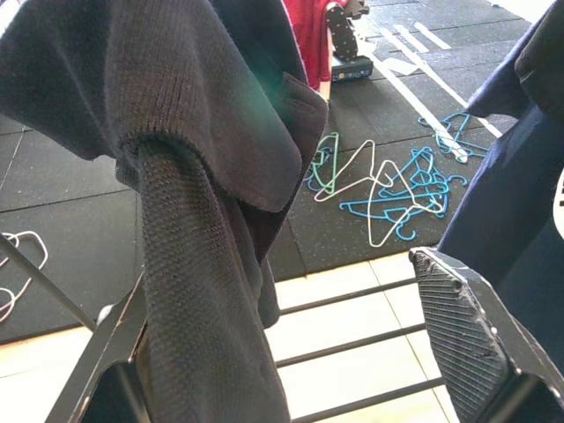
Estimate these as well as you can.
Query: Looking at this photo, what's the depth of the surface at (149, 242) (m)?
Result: About 0.066 m.
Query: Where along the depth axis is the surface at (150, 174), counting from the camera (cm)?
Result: About 6.6 cm.
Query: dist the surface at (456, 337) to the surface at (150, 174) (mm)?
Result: Around 77 mm, point to point.
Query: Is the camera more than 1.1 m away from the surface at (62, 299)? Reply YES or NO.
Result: NO
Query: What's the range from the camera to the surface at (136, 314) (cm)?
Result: Looks like 7.1 cm.
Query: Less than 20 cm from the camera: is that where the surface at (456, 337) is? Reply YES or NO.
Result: YES
